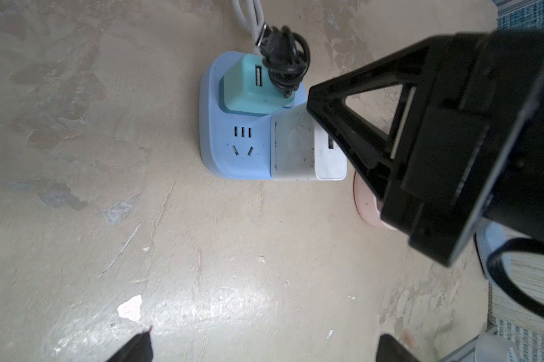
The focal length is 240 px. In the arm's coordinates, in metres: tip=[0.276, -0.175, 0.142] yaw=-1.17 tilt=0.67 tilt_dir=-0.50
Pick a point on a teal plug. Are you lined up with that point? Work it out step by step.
Teal plug: at (246, 88)
Where the gripper would land if lowered vertically: (185, 231)
Gap right in the picture ≈ 0.028 m
Gap up in the picture ≈ 0.100 m
Picture right, in the arm's axes = (cos(yaw), sin(yaw)) = (cos(-1.17), sin(-1.17)) = (0.390, -0.921)
Picture up, in the arm's axes = (-sin(yaw), cos(yaw)) = (0.921, 0.390)
Move = gap right × picture right + gap up × picture up = 0.028 × (0.390, -0.921) + 0.100 × (0.921, 0.390) = (0.103, 0.013) m
Goal = tip + move = (0.276, -0.175) + (0.103, 0.013) = (0.379, -0.162) m
Distance to move = √(0.103² + 0.013²) = 0.104 m
Lined up (within 0.02 m)? 0.104 ≥ 0.02, so no
